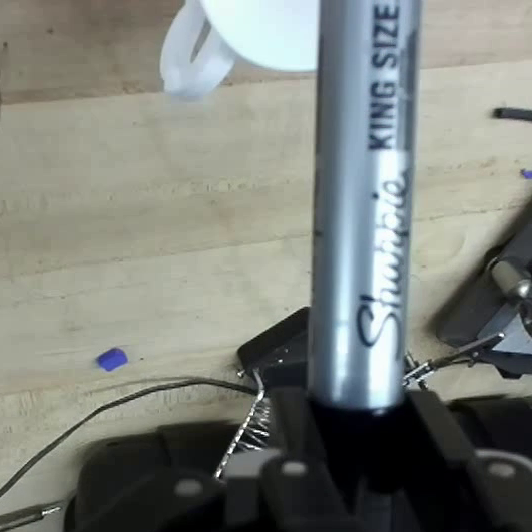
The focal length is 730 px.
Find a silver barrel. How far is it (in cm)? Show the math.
Location: (368, 43)
Opposite edges: (314, 202), (411, 205)
Apparent size = √((411 − 314)² + (205 − 202)²) = 97 px
Real size ≈ 2.0 cm
Depth = focal length × real size ÷ apparent size = 730 × 2.0 ÷ 97 = 15.1 cm
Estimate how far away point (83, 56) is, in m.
0.287
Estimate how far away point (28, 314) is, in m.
0.385
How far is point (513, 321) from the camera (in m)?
0.466
